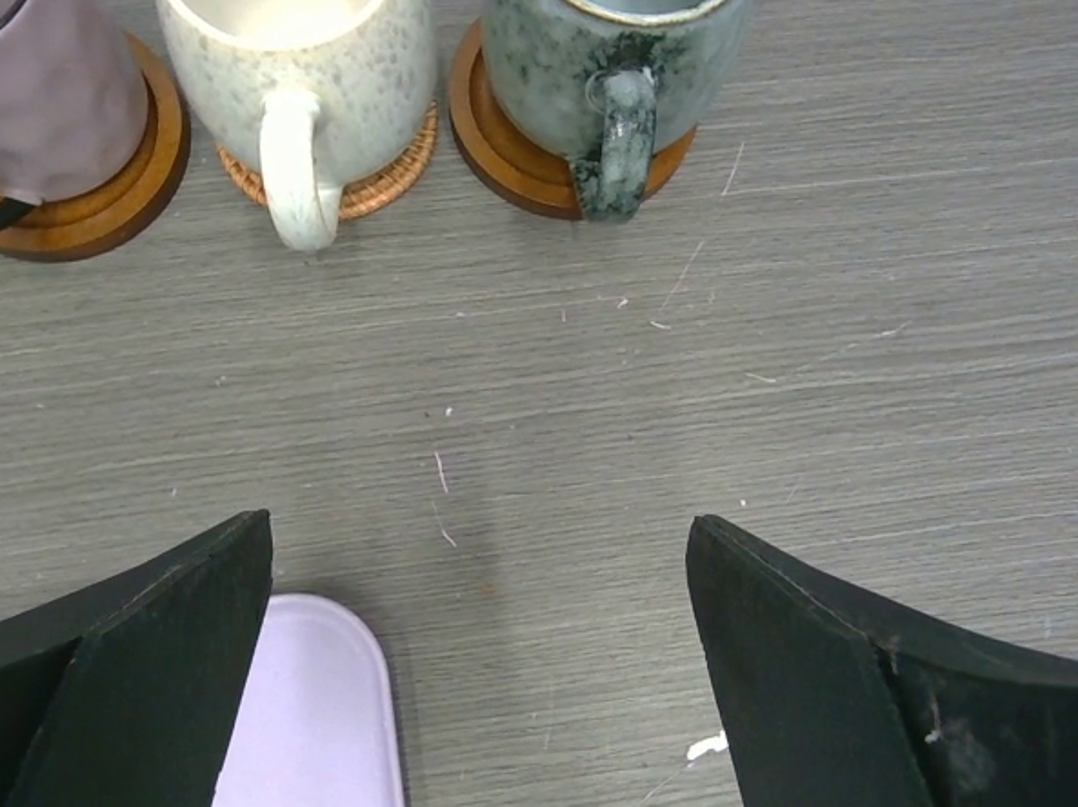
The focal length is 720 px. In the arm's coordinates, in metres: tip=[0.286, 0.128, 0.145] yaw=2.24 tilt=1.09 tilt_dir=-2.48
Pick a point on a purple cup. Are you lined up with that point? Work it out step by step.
Purple cup: pixel (24, 91)
Where the gripper would land, going straight down: (476, 563)
Offset right in the picture ~ -0.148 m
Offset up in the picture ~ 0.146 m
Picture right, in the arm's axes = (cos(yaw), sin(yaw)) = (cos(2.24), sin(2.24)) = (-0.620, 0.784)
Picture up, in the arm's axes = (-sin(yaw), cos(yaw)) = (-0.784, -0.620)
Move = offset right * picture right + offset up * picture up = -0.148 * (-0.620, 0.784) + 0.146 * (-0.784, -0.620) = (-0.023, -0.207) m
Goal = tip + move = (0.286, 0.128) + (-0.023, -0.207) = (0.263, -0.079) m
Distance to move = sqrt((-0.023)**2 + (-0.207)**2) = 0.208 m
Lined up (within 0.02 m)? 0.208 >= 0.02, so no
